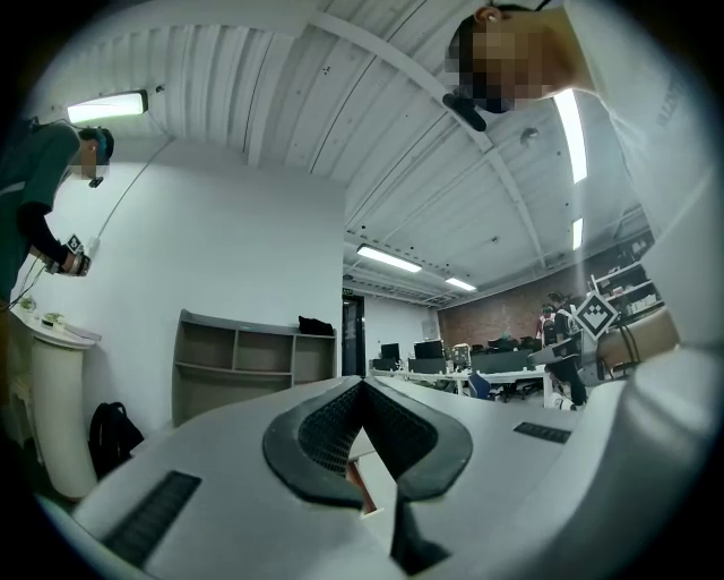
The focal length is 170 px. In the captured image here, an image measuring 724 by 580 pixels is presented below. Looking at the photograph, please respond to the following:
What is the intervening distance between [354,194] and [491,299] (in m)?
4.837

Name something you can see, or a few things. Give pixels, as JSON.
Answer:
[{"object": "drawer", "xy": [365, 477]}]

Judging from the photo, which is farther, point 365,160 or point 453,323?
point 453,323

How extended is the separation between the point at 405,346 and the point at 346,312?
2.010 m

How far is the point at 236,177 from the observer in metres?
1.093

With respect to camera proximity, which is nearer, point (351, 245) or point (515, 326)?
point (351, 245)

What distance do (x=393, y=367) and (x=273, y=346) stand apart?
2987mm

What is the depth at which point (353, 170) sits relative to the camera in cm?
158.5

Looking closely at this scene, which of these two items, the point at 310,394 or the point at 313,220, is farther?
the point at 313,220

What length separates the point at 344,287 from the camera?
390.0 centimetres

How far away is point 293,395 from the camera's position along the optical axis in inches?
3.04

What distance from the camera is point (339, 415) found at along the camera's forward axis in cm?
8.0

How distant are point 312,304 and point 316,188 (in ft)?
3.835

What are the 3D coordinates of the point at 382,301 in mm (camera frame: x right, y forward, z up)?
(679, 4918, -433)

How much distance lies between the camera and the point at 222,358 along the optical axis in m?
0.739

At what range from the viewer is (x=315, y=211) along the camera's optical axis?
1.418 meters

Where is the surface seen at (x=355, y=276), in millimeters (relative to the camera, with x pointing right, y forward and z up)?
(-92, 3889, 235)

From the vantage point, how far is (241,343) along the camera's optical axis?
0.836m
